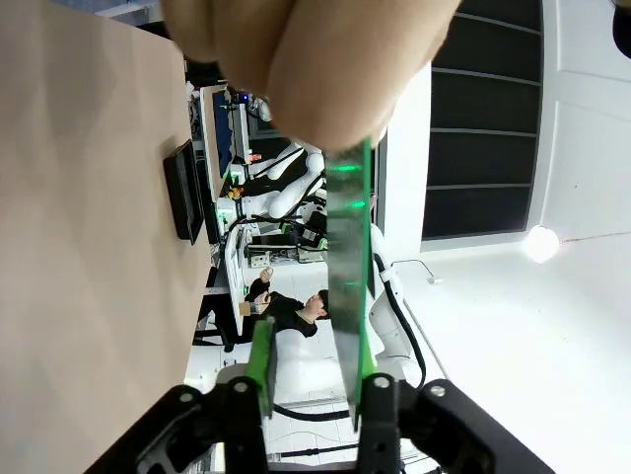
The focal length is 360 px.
- which is deeper point (489, 195) or point (148, 261)
= point (489, 195)
- Depth of the round lamp seen at (541, 244) from the viewer, in metres?
= 2.75
- Point (519, 47) is how far from the camera, in metres?
= 4.30
- Looking at this photo, would you say point (88, 246) is nearer to the camera than point (397, 211)? Answer yes or no.
= yes
- From the camera, how far is point (423, 135), in metres?
= 4.66
- What distance separates point (497, 29) from the camera, in metres?
= 4.14
